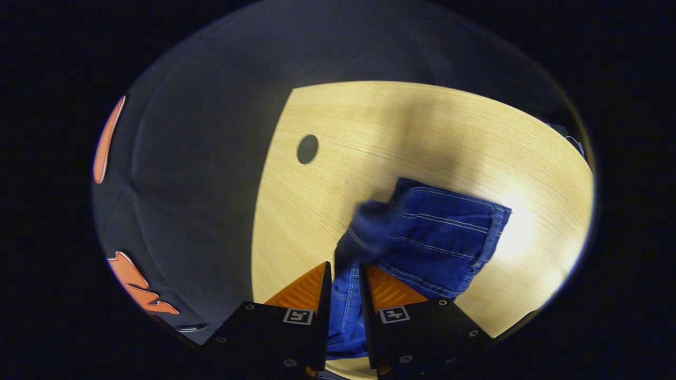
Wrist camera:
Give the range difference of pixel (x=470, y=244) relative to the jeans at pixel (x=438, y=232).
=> Close to -1.0 inches.
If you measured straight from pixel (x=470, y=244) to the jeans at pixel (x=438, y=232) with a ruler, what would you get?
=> Around 1.4 inches, point to point.
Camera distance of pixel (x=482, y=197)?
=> 4.7 inches or so.
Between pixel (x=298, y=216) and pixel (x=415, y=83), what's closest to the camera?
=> pixel (x=415, y=83)
